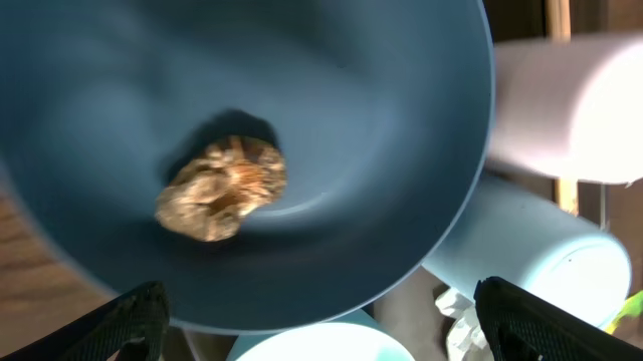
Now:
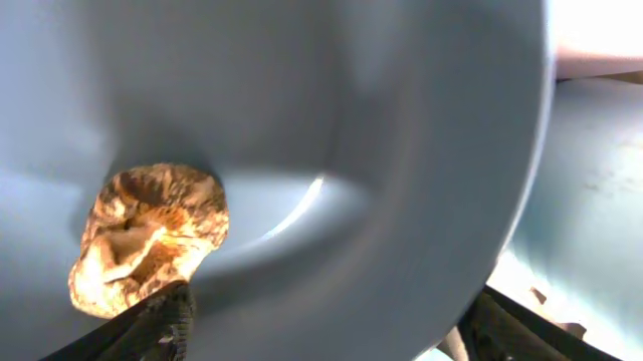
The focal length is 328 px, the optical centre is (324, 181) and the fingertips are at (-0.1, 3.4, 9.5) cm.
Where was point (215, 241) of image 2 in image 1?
[273, 198]
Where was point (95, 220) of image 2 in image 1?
[205, 159]
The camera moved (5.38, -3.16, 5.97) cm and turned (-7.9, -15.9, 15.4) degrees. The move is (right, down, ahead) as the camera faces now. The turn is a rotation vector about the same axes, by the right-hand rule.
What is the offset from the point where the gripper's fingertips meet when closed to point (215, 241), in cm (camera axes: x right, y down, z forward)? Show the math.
Same point in image 1: (273, 198)
Lens distortion: small
Without the rotation = (273, 198) rotated by (7.9, 15.9, -15.4) degrees = (364, 154)
Shift in x = 364 - 215 = 149 px
Pixels from centre = 364 - 324 = 40 px
Depth = (focal length * move right - pixels from centre * move ahead) / shift = (328 * 5.38 - 40 * 5.97) / 149 = (1764.64 - 238.8) / 149 = 1525.84 / 149 = 10.2 cm
Right of the camera = (x - centre x) * depth / focal length = (215 - 324) * 10.2 / 328 = -3.4 cm
Down from the camera = (y - centre y) * depth / focal length = (241 - 181) * 10.2 / 328 = 1.9 cm
Offset = (right, down, depth) - fingertips = (-3.4, 1.9, 10.2) - (-0.1, 3.4, 9.5) = (-3.3, -1.5, 0.7) cm
Would the fingertips close on that exact spot? maybe
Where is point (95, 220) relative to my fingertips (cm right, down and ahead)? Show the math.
Same point in image 1: (205, 159)
Lens distortion: small
Without the rotation = (205, 159) rotated by (7.9, 15.9, -15.4) degrees = (292, 135)
Shift in x = 292 - 95 = 197 px
Pixels from centre = 292 - 324 = -32 px
Depth = (focal length * move right - pixels from centre * move ahead) / shift = (328 * 5.38 - (-32) * 5.97) / 197 = (1764.64 - (-191.04)) / 197 = 1955.68 / 197 = 9.9 cm
Right of the camera = (x - centre x) * depth / focal length = (95 - 324) * 9.9 / 328 = -6.9 cm
Down from the camera = (y - centre y) * depth / focal length = (220 - 181) * 9.9 / 328 = 1.2 cm
Offset = (right, down, depth) - fingertips = (-6.9, 1.2, 9.9) - (-0.1, 3.4, 9.5) = (-6.8, -2.2, 0.4) cm
Would the fingertips close on that exact spot? no
